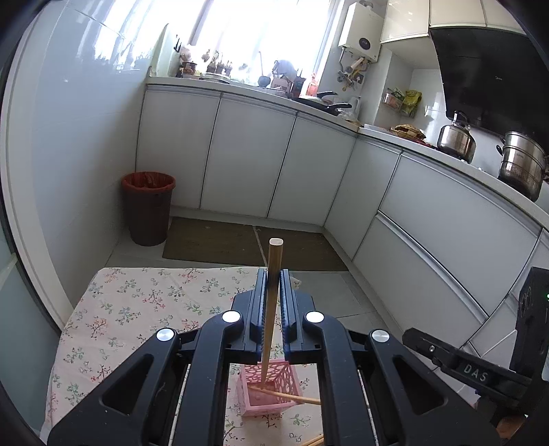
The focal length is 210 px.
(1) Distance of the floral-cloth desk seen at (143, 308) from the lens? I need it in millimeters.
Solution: 347 millimeters
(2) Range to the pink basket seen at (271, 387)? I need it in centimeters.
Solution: 28.1 centimeters
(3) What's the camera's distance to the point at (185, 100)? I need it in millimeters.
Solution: 818 millimeters
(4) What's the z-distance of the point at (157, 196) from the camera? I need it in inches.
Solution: 30.4 inches
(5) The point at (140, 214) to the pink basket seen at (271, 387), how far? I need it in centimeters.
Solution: 81.9 centimeters
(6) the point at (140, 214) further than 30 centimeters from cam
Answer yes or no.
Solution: yes
